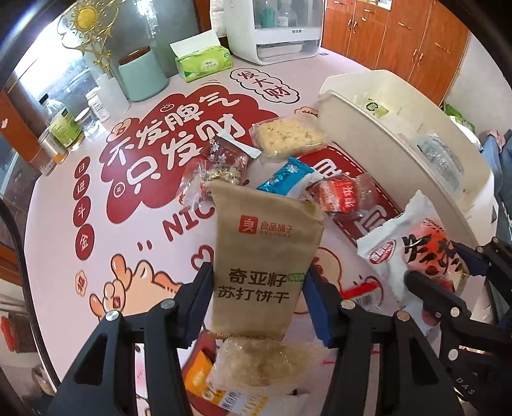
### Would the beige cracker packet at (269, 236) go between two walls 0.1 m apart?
yes

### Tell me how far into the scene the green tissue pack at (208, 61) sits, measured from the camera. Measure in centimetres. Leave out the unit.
36

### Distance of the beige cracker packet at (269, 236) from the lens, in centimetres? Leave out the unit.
10

